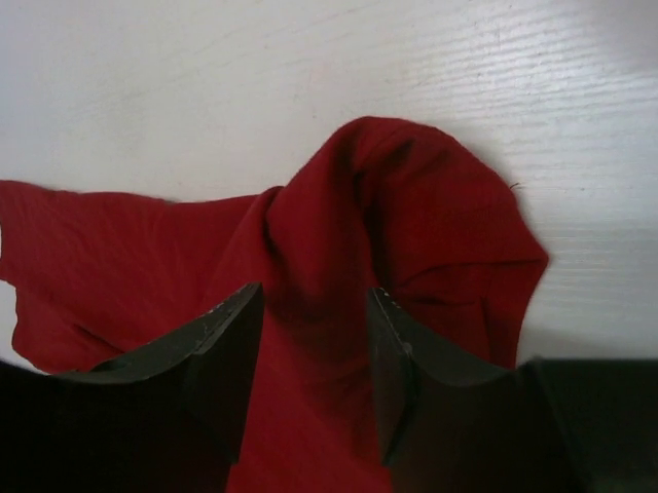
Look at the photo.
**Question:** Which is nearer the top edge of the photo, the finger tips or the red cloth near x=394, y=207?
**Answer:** The red cloth near x=394, y=207

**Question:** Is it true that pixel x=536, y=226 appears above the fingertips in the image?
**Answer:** Yes

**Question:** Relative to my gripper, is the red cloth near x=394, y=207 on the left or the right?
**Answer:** Right

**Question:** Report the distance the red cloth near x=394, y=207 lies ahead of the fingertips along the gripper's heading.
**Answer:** About 3.6 cm

